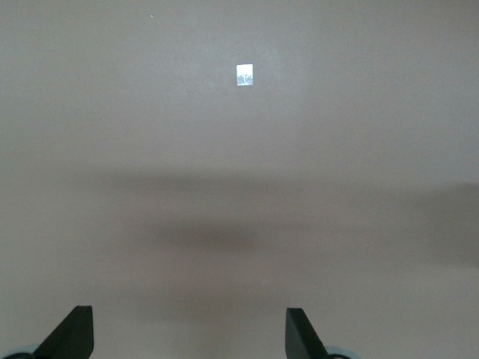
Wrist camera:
**Question:** Please tell me how far I should go up or down in the gripper frame to center on the small white square. Answer in a sentence.
**Answer:** The small white square is 21.5cm up.

**Question:** What lateral offset do the fingertips have to make up to be aligned with the small white square? Tell me briefly.
**Answer:** 6.2cm right or so.

**Question:** How far must the end effector move forward until its tips are level with the small white square? Tell me briefly.
**Answer:** Close to 35.5cm.

